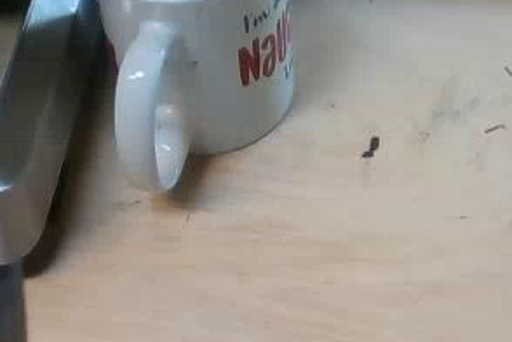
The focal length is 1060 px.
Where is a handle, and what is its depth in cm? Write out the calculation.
Position in the image: (150, 123)
Edge pixels: (152, 21), (152, 191)
Apparent size = 191 - 21 = 170 px
Real size ~ 6.8 cm
Distance from the camera = focal length * real size / apparent size = 1060 * 6.8 / 170 = 42.4 cm
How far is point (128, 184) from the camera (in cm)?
46.5
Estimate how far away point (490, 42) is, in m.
0.506
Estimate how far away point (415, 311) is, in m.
0.410
